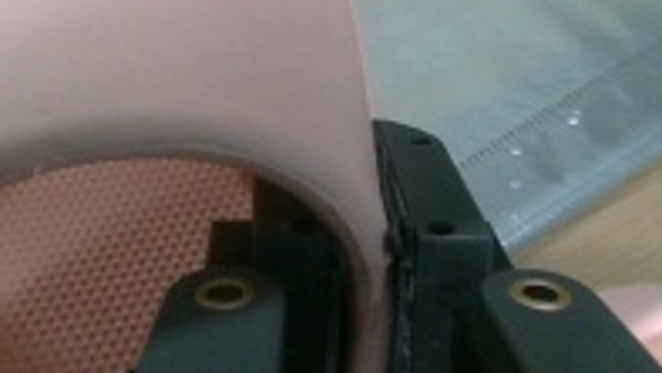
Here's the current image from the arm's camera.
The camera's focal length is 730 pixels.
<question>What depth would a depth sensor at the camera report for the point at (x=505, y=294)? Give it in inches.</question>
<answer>3.1</answer>
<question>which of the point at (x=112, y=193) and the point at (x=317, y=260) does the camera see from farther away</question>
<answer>point at (x=112, y=193)</answer>
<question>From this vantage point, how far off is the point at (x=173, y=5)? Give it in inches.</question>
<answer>3.8</answer>
